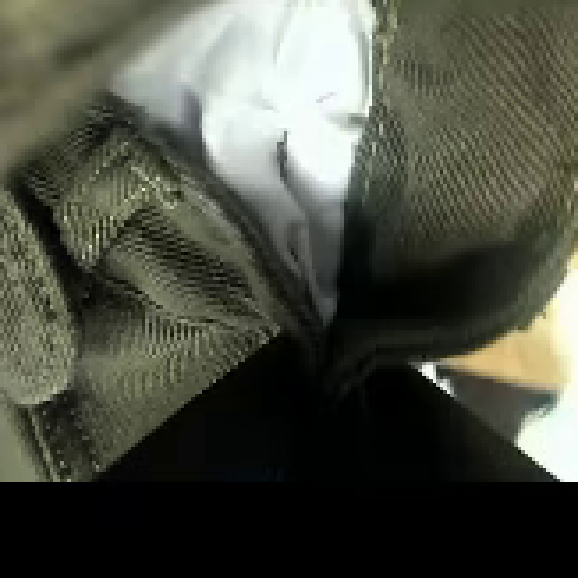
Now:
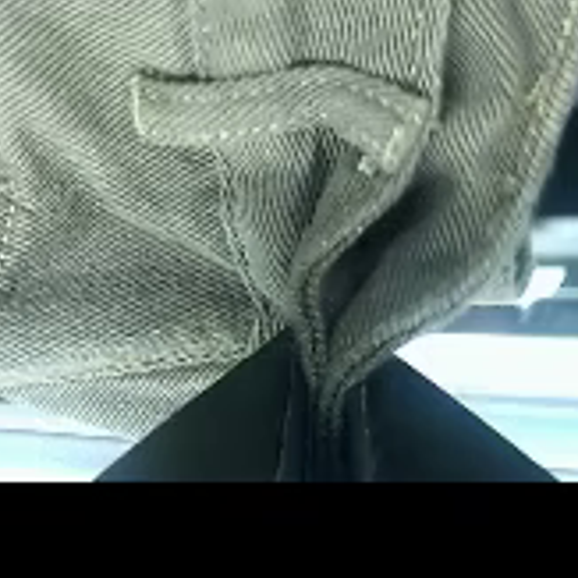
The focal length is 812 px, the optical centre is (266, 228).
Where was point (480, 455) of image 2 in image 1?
on the gripper
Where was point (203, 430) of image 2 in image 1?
on the gripper
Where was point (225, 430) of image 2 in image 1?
on the gripper
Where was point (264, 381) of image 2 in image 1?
on the gripper
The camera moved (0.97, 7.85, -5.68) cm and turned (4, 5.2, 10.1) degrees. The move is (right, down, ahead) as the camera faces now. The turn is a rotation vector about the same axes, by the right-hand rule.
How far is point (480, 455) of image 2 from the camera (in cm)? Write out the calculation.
In image 1: it moves with the camera, so can't triangulate
Estimated depth ≈ 10.6 cm
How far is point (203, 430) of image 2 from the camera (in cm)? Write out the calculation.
In image 1: it moves with the camera, so can't triangulate
Estimated depth ≈ 11.2 cm
